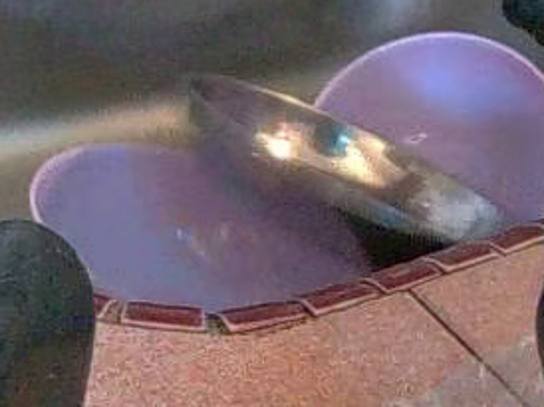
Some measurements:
Work out how far the surface at (143, 235) is from the surface at (18, 231). Measure in m. Just the number. 0.287
What's the distance between the surface at (413, 32) and the surface at (314, 306) (m)? Just the number. 0.422
What's the straight distance from the surface at (471, 88) over to the surface at (495, 298) (m)? Just the number. 0.267
